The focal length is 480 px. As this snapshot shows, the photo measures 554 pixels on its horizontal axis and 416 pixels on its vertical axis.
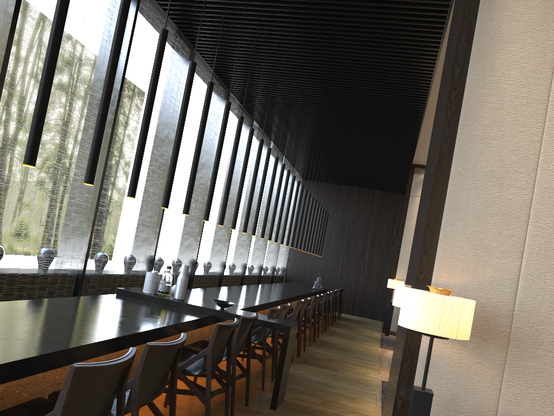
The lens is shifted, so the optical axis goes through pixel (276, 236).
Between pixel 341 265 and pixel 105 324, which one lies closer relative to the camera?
pixel 105 324

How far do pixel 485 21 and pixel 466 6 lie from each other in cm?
15

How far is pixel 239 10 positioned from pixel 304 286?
28.1 ft

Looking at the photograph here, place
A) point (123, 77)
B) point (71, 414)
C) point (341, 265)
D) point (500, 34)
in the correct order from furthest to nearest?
point (341, 265) → point (123, 77) → point (500, 34) → point (71, 414)

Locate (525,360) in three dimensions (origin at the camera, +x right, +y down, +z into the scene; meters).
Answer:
(1.43, 0.71, 2.76)

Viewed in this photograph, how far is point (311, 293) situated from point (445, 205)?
794cm

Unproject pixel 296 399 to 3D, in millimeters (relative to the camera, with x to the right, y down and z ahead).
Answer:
(190, 1614, 4745)

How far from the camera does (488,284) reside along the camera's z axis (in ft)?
9.31

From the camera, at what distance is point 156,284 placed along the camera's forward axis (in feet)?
15.6

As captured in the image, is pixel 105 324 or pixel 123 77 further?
pixel 123 77

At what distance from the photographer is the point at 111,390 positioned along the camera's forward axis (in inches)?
82.6

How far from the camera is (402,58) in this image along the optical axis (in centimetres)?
569

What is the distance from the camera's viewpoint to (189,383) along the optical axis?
10.9 ft

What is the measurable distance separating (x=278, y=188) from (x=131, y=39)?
10.9 ft

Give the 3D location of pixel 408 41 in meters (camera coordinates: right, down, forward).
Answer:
(1.45, -2.14, 5.27)

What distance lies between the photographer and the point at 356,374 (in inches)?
252

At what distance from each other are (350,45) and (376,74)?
791mm

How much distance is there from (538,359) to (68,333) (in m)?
2.70

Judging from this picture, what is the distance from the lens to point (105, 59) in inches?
191

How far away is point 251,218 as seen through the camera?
1077cm

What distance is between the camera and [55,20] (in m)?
2.48

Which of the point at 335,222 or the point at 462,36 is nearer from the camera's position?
the point at 462,36

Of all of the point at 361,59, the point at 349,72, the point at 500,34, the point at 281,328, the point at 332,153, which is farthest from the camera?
the point at 332,153
